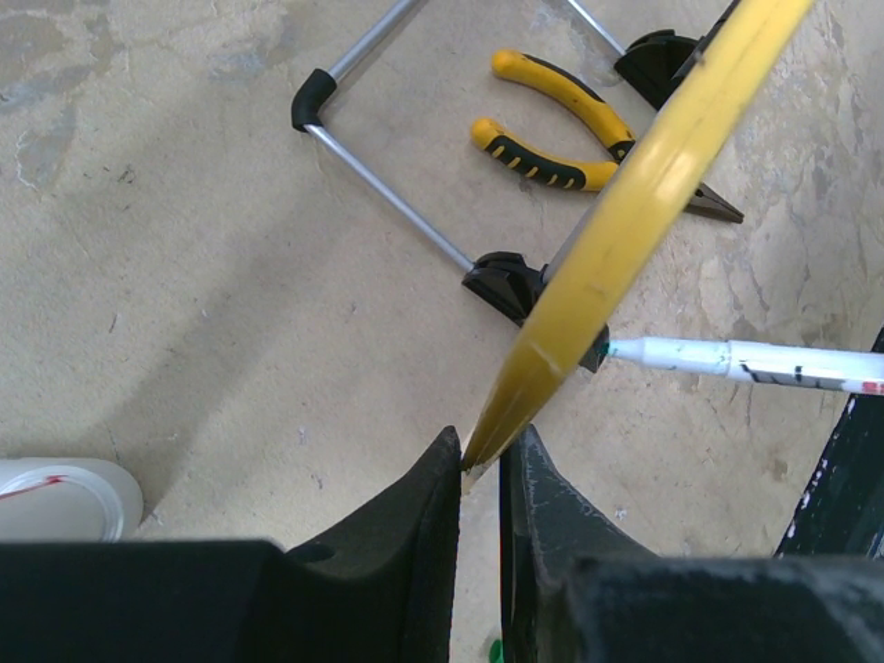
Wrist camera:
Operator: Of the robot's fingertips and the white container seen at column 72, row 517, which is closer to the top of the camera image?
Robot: The robot's fingertips are nearer the top of the camera image than the white container seen at column 72, row 517.
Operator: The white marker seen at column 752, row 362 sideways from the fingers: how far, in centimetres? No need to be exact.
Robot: Looks like 6 cm to the right.
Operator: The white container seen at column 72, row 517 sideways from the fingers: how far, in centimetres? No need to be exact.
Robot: Looks like 10 cm to the left.
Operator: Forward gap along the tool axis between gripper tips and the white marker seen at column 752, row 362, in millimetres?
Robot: About 9 mm, forward only.
